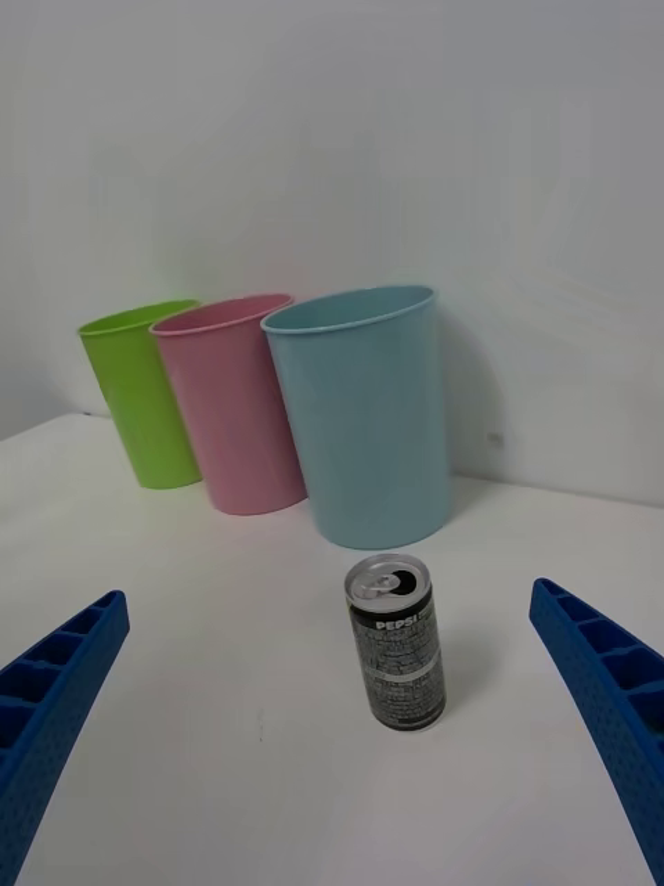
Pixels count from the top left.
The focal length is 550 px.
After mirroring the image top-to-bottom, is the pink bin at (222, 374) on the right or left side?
Left
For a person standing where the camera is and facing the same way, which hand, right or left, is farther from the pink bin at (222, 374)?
Right
